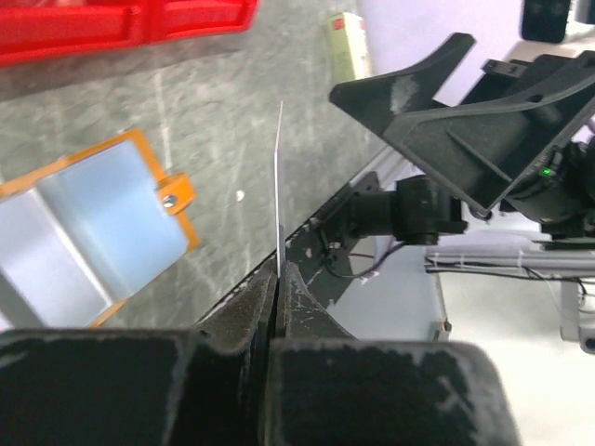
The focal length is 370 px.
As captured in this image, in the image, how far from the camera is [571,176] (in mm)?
267

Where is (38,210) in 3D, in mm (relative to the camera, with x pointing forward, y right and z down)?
(218, -156, -9)

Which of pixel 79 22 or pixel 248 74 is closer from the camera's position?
pixel 79 22

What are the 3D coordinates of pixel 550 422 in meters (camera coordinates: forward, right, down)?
(0.890, 0.627, 0.486)

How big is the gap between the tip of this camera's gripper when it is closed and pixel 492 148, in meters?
0.137

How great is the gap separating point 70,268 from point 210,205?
0.425 feet

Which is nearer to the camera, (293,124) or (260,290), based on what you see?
(260,290)

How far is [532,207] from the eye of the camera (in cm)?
29.0

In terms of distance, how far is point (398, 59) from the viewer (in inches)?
26.64

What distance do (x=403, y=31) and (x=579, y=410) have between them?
95.0 cm

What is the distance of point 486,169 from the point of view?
0.209 m

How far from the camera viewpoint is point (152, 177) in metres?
0.277

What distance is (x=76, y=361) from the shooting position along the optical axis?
0.032 metres

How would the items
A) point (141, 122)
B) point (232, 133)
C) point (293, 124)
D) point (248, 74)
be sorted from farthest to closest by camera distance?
point (293, 124)
point (248, 74)
point (232, 133)
point (141, 122)

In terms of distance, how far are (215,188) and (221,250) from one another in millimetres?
58

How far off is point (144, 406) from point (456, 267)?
83.2 cm

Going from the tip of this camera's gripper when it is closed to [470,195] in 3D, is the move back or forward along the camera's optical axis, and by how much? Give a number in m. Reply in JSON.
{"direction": "forward", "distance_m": 0.065}

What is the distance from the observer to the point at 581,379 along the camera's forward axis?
85.6 cm

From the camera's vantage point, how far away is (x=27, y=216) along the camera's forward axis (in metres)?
0.213

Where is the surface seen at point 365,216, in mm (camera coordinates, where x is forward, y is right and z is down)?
(497, 94, -12)

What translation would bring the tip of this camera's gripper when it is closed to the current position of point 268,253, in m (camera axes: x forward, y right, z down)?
(0.239, -0.032, 0.011)

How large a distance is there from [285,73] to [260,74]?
4.7 centimetres

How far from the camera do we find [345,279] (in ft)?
1.671

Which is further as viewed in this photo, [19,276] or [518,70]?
[518,70]

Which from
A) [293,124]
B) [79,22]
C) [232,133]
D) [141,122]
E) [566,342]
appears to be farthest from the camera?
[566,342]

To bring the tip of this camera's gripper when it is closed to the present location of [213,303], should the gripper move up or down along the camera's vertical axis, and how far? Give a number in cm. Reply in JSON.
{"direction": "down", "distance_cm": 5.1}

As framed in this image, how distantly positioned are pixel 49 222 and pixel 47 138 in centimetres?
5.3
